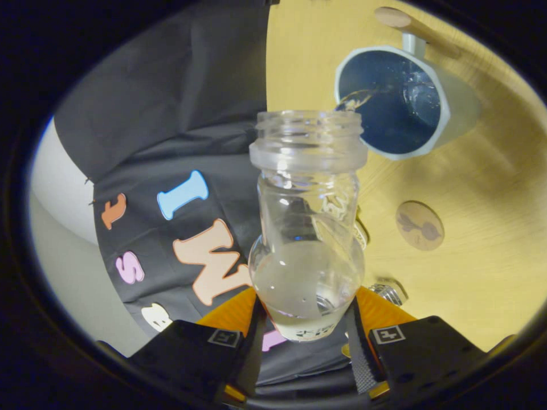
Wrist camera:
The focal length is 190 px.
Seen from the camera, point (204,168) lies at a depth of thirty-six inches.
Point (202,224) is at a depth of thirty-three inches.
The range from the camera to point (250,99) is thirty-four inches.
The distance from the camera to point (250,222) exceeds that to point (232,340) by thirty inches.
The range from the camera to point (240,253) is thirty-one inches.
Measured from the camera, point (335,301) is three inches away.
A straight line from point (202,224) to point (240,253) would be ten inches long.
